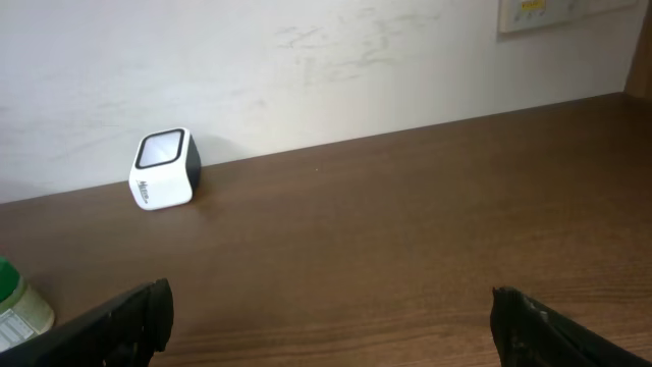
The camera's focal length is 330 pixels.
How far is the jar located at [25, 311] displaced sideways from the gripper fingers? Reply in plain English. It comes to 0.282 m to the left.
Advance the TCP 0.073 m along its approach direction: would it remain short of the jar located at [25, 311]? Yes
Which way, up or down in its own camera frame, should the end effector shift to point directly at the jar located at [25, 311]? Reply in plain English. I'd say down.
